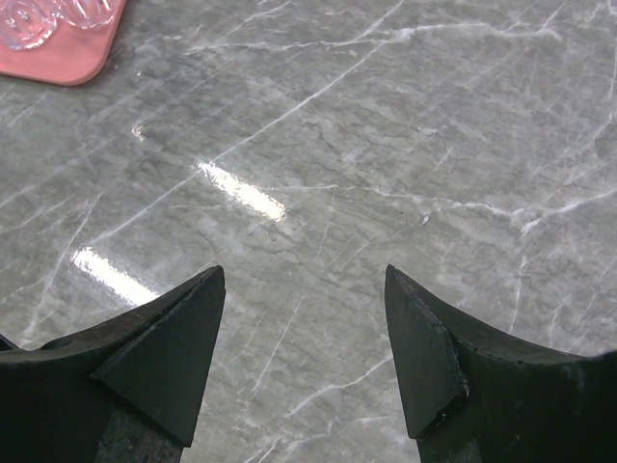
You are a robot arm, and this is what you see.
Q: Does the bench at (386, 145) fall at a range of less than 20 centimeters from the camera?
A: No.
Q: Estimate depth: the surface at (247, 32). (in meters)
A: 0.371
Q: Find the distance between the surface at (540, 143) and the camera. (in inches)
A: 13.5
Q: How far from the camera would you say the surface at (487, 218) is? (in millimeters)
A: 332
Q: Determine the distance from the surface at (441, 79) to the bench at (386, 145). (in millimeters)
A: 86
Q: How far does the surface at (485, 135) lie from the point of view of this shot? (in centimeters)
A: 34.6
